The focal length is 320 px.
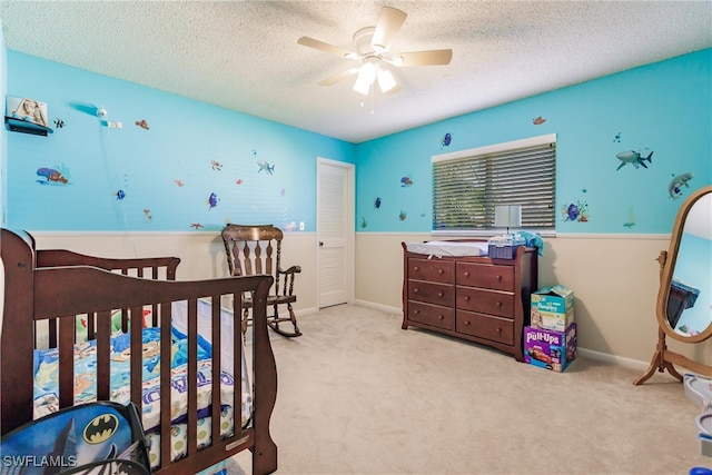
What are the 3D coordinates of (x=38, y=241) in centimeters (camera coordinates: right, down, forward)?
(-227, 3, 227)

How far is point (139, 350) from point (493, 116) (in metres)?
3.37

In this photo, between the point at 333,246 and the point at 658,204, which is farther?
the point at 333,246

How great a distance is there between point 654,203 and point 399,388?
2.30 m

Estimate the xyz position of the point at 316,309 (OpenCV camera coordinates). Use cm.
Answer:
(-50, 92, 404)

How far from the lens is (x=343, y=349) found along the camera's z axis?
108 inches

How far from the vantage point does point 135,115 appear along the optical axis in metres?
2.68

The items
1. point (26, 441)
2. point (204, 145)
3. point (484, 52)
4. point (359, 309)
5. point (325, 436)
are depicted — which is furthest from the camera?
point (359, 309)

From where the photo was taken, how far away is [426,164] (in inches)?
147

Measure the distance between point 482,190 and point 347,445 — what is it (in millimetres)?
2684

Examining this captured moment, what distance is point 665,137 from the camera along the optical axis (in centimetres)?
229

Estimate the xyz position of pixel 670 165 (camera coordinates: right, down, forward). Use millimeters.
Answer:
(2250, -518, 2275)

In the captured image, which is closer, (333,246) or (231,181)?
(231,181)

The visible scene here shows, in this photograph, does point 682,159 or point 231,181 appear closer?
point 682,159

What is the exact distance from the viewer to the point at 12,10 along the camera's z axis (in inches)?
70.1

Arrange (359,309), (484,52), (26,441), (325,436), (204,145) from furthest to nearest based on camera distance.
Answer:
(359,309)
(204,145)
(484,52)
(325,436)
(26,441)

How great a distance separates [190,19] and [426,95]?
1901 mm

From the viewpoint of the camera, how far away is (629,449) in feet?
4.89

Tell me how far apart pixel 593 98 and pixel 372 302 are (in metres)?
3.15

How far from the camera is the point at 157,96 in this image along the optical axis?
110 inches

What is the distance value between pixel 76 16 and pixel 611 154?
374 centimetres

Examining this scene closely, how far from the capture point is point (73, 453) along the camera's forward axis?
759 millimetres

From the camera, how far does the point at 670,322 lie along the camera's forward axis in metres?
2.14
